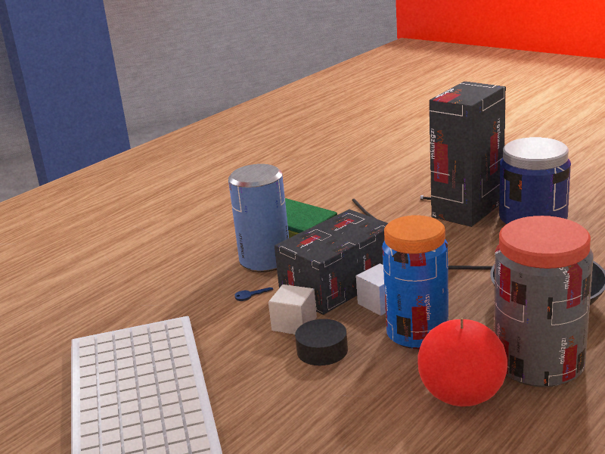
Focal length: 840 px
Which one is more in the foreground, the spot at pixel [14, 406] or the box located at [466, 151]? -> The spot at pixel [14, 406]
depth of the spot at pixel [296, 300] -> 90.2 cm
How far apart, point to point, are the jar located at [414, 278] and the spot at pixel [14, 406]? -> 41.9 cm
What's the range from the camera to the spot at pixel [452, 307]? -> 93.3 cm
